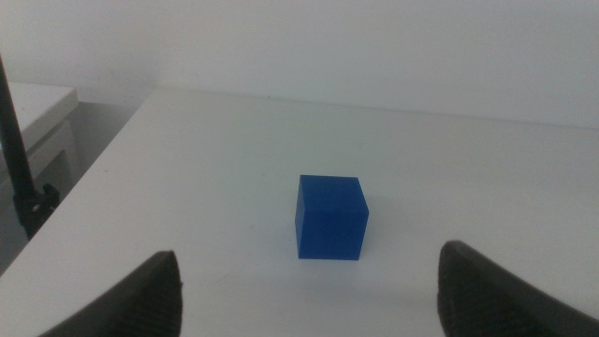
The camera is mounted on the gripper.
Along the tool's pointing axis, how far past the tip is the dark pole at (36, 204) (millimeters)? No need to be exact. Return JSON.

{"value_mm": 317}

Measure how far the blue cube at (331, 213) is from the gripper's fingertips. [millimeters] No need to be exact. Return JSON.

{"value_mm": 198}

What's the left-right separation from the fingertips to the dark pole at (36, 204) (millimeters)? No need to be exact. Return JSON. Positive means right.

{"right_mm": -288}

